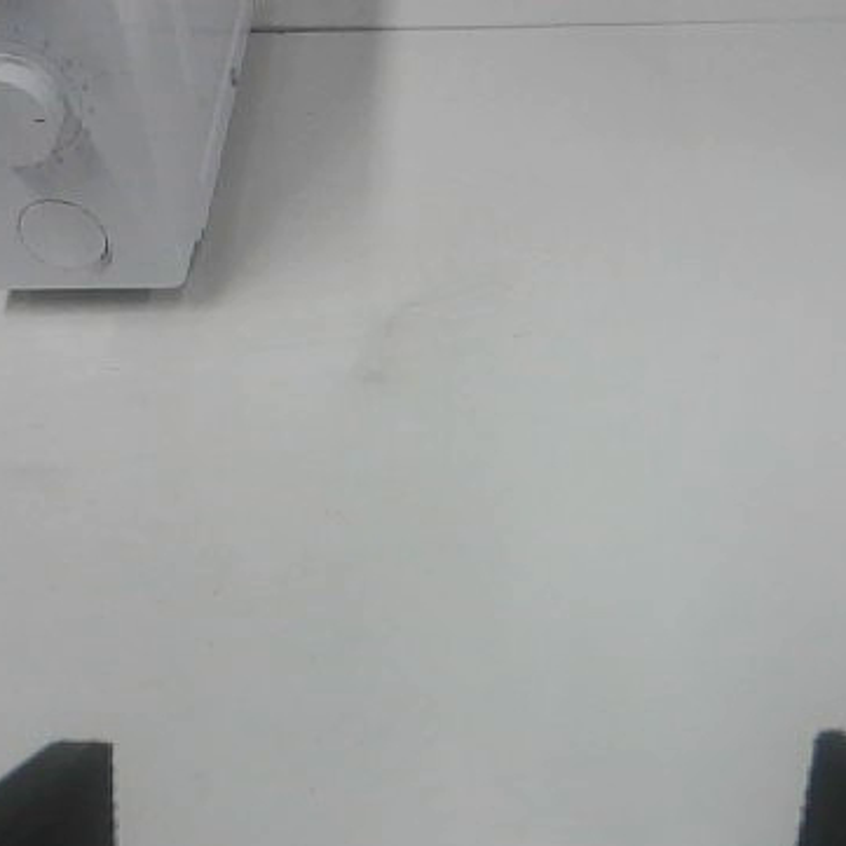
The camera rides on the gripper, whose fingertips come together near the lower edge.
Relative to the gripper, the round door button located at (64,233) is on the left.
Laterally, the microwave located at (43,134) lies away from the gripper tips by 14.6cm to the left.
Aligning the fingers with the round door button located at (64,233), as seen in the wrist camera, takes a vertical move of 0.8cm up.
